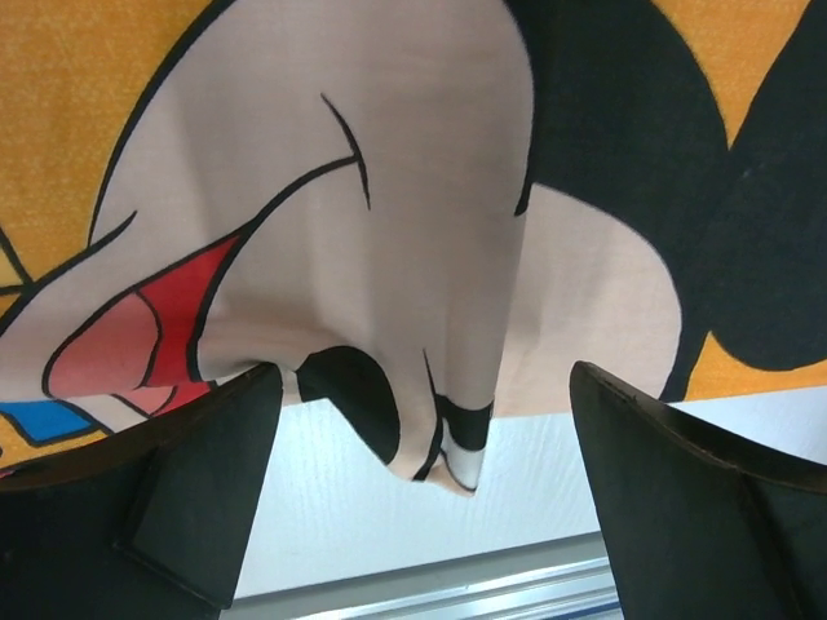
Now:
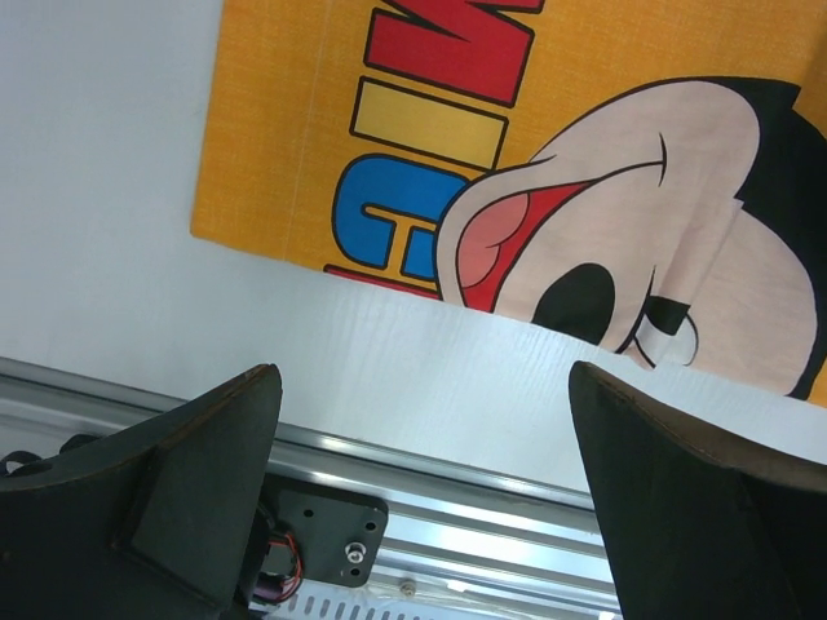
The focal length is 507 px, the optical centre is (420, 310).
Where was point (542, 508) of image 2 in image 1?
[393, 587]
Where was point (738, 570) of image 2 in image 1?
on the gripper
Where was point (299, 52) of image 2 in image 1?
out of view
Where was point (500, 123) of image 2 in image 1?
out of view
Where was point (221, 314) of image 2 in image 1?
out of view
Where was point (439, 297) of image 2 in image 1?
hidden
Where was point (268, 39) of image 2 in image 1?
out of view
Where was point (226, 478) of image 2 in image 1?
on the gripper
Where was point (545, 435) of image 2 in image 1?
[352, 540]
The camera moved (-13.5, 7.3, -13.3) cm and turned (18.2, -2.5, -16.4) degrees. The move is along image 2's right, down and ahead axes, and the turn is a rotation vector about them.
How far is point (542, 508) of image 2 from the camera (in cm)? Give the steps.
Same point in image 1: (393, 587)
Lens distortion: small
With the camera's turn undone = (393, 587) rotated by (-18.2, 2.5, 16.4) degrees = (286, 822)
Disparity in y = 822 - 508 = 314 px
Pixels from centre = 822 - 310 = 512 px
Depth = (focal length * move down - pixels from centre * move ahead) / disparity = (507 * 7.3 - 512 * (-13.3)) / 314 = (3701.1 - (-6809.6)) / 314 = 10510.7 / 314 = 33.5 cm
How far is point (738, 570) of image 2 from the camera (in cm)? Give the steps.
Same point in image 1: it moves with the camera, so can't triangulate
Depth: about 6.9 cm
